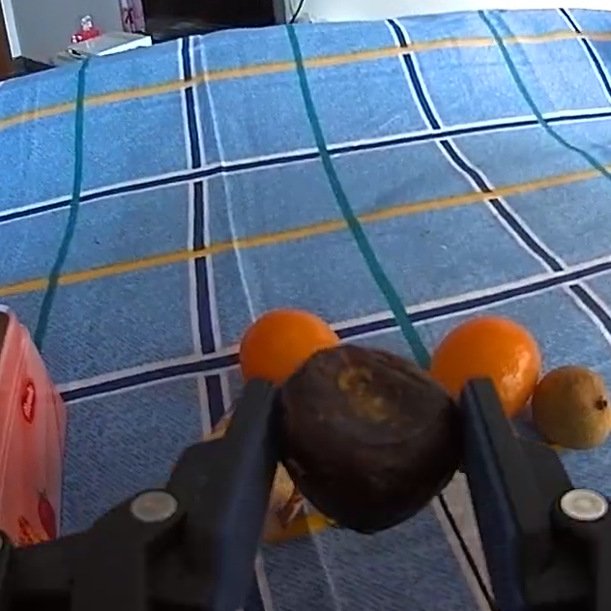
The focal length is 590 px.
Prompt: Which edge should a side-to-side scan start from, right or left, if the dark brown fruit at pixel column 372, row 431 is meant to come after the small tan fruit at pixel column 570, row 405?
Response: right

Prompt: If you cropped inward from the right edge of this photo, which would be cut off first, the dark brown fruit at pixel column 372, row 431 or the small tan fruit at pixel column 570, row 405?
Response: the small tan fruit

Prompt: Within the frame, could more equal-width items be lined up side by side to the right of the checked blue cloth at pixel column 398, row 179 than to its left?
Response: no

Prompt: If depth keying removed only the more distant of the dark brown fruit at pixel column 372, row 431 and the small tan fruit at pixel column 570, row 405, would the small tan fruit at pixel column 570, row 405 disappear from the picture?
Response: yes

